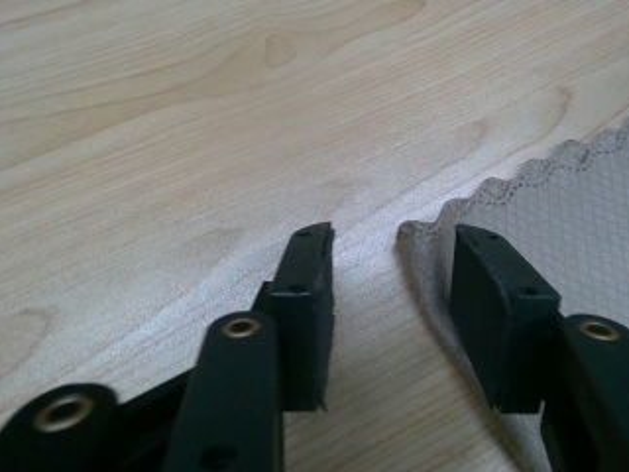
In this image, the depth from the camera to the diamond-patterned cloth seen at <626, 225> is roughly 3.8 in.
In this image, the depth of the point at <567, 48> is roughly 5.7 in.
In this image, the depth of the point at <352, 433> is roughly 3.9 in.
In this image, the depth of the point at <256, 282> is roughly 4.5 in.
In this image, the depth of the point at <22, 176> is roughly 5.2 in.
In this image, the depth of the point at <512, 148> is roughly 5.0 in.
